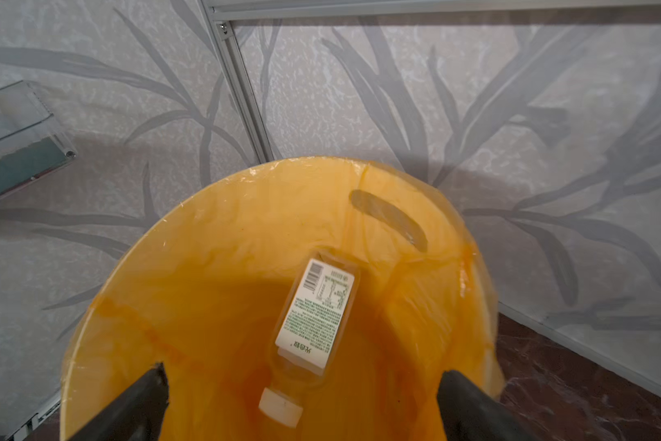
Could you estimate how far the white-labelled plastic bottle seen at 316,316 is from the fingertips of the gripper (centimetres)? Answer in a sentence. It's 18.2 centimetres.
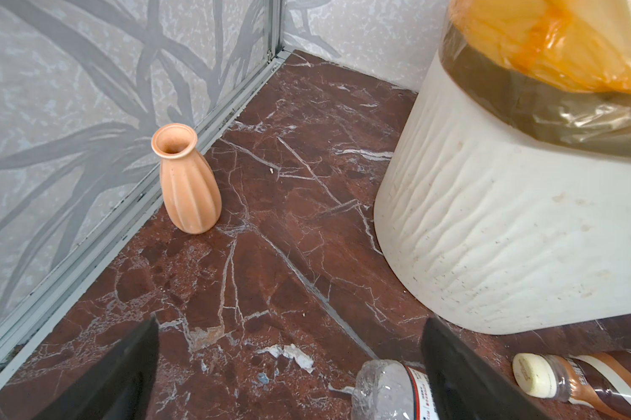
Could you estimate how far the brown coffee bottle seen at 609,387 is from the fingertips of the gripper (centimetres)? Answer in a sentence. It's 33.8 centimetres.
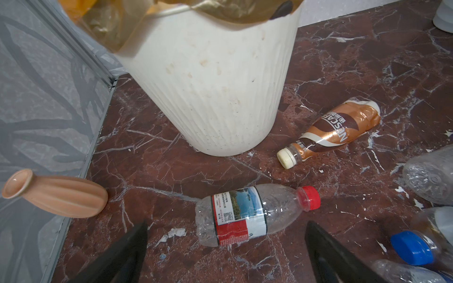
Could you estimate how far the red-capped bottle seen at 254,213 is from the fingertips of the gripper (centimetres)? Answer in a sentence. It's 11.9 centimetres.
